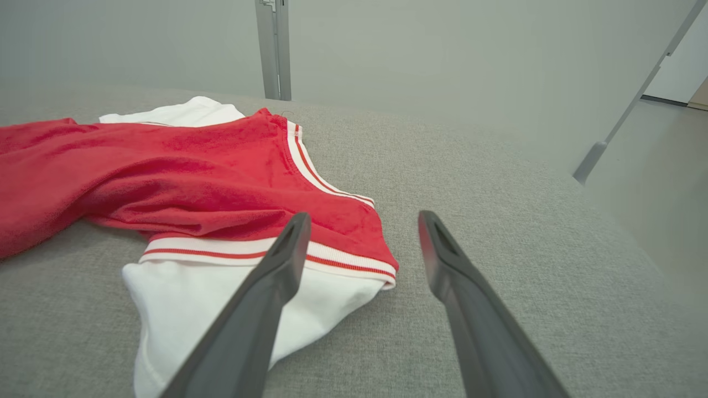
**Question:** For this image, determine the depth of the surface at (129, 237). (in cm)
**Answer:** It's about 19.5 centimeters away.

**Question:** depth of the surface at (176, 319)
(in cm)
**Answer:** The depth is 13.5 centimeters.

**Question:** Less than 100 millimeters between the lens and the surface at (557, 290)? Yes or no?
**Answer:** no

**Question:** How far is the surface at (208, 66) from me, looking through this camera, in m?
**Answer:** Approximately 0.711 meters.

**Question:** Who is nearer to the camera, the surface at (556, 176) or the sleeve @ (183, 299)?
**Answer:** It looks like the sleeve @ (183, 299) is nearer.

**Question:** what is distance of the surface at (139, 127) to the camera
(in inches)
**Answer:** It's about 9.8 inches away.

